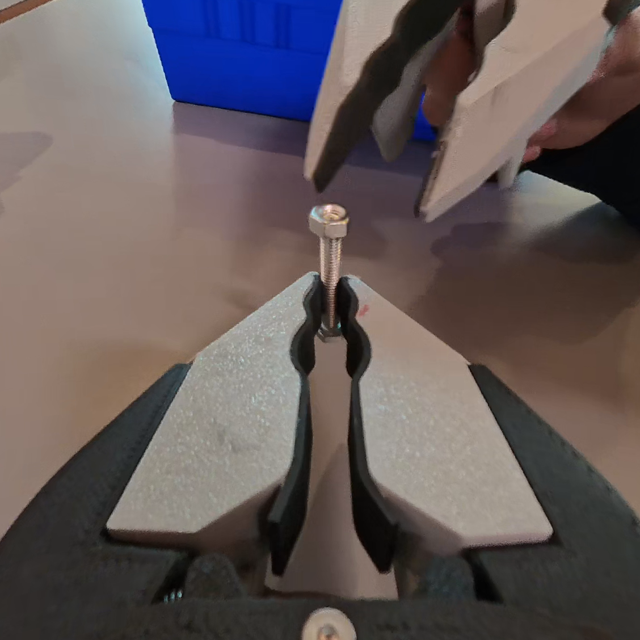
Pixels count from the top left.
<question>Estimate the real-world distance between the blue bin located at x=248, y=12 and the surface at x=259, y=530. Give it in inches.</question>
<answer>~12.3 inches</answer>
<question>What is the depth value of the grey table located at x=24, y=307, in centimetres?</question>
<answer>~22.4 centimetres</answer>
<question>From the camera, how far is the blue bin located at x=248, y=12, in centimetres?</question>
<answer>~28.8 centimetres</answer>
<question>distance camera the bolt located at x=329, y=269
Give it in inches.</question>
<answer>~4.9 inches</answer>
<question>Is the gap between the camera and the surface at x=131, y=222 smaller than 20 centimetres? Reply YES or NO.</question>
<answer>NO</answer>
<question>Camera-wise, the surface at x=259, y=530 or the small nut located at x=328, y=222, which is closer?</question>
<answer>the surface at x=259, y=530</answer>
